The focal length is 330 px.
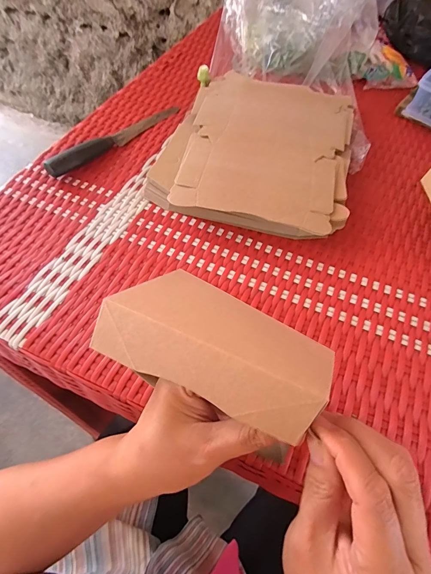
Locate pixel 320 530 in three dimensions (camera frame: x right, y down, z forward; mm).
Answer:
(53, 123, 166)

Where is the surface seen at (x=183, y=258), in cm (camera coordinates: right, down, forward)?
(-3.9, -3.4, 39.5)

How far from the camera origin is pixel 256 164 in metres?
0.442

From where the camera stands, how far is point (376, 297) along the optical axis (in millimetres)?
373

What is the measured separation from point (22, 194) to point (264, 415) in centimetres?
43.5

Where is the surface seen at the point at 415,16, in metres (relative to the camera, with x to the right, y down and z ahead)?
(0.387, -0.524, 0.641)

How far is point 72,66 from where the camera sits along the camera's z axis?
5.110 ft

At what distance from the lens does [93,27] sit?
4.527 ft

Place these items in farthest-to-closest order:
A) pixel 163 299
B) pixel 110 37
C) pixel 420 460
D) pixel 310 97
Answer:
1. pixel 110 37
2. pixel 310 97
3. pixel 420 460
4. pixel 163 299

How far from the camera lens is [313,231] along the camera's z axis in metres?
0.394

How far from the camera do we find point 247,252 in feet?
1.334

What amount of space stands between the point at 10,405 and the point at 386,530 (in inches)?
44.41

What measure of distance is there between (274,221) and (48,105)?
1883 millimetres

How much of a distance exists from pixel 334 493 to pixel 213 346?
9.4cm

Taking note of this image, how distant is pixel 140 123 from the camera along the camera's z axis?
54.2 centimetres

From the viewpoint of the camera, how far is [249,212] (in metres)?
0.397

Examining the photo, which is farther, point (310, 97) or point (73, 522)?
point (310, 97)

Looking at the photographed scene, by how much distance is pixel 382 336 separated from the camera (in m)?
0.346

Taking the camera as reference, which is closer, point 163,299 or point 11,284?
point 163,299

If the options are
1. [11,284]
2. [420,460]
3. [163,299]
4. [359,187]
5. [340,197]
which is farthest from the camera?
[359,187]

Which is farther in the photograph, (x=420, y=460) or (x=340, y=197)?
(x=340, y=197)

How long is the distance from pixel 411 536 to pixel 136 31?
1.671 m

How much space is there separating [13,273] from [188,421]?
0.292 m
